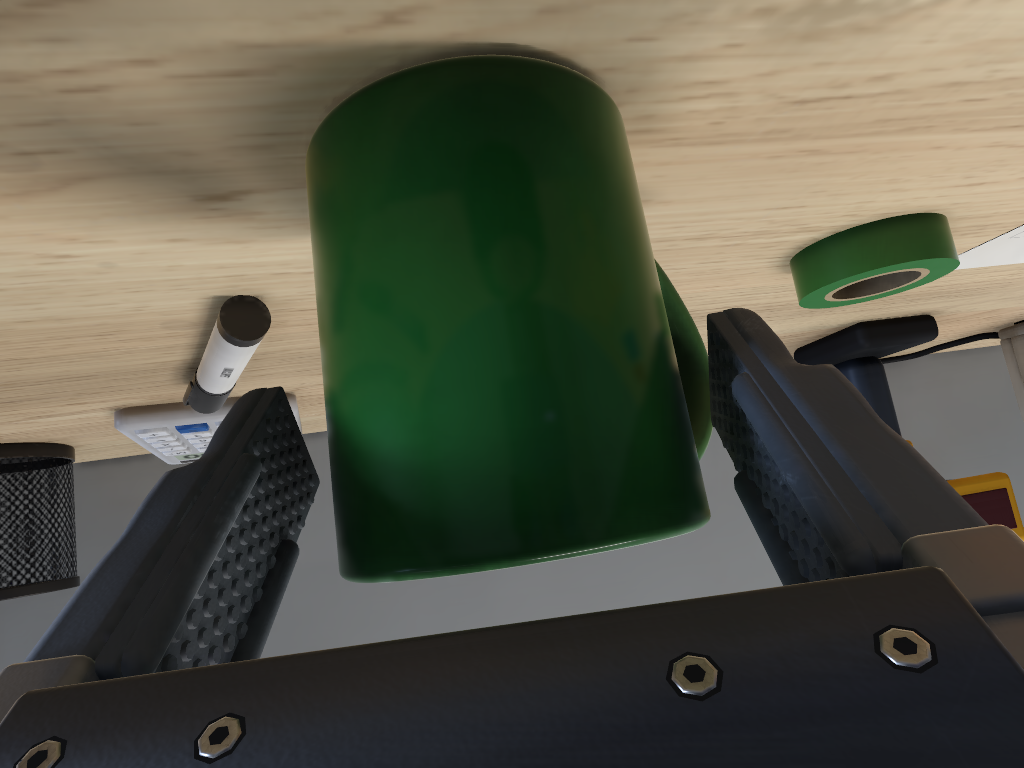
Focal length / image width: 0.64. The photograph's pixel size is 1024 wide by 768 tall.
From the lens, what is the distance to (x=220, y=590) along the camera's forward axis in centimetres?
11.1

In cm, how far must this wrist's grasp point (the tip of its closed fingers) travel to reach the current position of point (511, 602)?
48.4

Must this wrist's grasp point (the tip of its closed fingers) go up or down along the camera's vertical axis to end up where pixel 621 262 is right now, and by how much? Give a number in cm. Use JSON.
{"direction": "up", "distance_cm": 2.7}

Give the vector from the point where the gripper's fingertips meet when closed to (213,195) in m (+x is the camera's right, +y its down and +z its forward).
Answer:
(-0.072, -0.051, 0.012)

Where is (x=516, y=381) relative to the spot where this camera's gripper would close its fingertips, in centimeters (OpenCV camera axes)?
(0.3, -0.5, -4.1)

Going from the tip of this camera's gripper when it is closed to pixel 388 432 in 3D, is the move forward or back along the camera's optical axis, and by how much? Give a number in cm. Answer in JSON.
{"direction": "back", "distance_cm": 3.7}

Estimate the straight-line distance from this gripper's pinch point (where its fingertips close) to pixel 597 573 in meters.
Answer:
0.500

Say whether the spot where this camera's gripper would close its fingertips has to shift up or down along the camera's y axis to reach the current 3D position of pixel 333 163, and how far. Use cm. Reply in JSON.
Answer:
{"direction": "up", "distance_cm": 4.8}

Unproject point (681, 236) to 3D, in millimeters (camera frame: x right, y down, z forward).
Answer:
(63, -54, 245)

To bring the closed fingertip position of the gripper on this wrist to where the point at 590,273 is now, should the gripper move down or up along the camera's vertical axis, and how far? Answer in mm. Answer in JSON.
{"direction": "up", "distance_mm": 24}

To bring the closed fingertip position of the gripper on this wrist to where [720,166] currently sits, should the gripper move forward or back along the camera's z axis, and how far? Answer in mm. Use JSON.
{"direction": "forward", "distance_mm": 39}

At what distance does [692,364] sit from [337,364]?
0.107 metres

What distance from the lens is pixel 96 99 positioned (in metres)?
0.125

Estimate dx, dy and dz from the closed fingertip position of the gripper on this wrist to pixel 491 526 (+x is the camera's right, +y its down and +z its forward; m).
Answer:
(-0.001, 0.019, -0.046)

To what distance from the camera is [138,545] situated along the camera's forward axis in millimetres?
105

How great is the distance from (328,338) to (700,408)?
0.107 m

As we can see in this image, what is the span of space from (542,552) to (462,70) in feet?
0.290

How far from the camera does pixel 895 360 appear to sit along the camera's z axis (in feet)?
2.255

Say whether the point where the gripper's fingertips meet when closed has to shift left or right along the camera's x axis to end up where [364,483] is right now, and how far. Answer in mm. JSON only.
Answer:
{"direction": "left", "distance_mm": 24}

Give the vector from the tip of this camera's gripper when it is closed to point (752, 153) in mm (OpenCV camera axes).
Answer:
(71, -70, 34)
